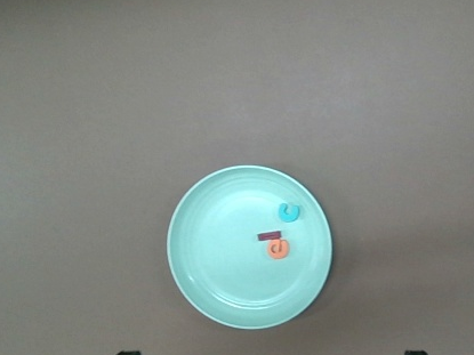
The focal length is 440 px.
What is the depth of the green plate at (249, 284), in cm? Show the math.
True span ≈ 19.7 cm
Edges: (168, 247), (331, 247)
Apparent span = 331 − 168 = 163 px
Distance = focal length × true span ÷ apparent span = 440 × 19.7 ÷ 163 = 53.2 cm
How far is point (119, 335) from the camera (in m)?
0.57
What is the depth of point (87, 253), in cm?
56.4
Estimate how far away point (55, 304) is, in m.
0.57
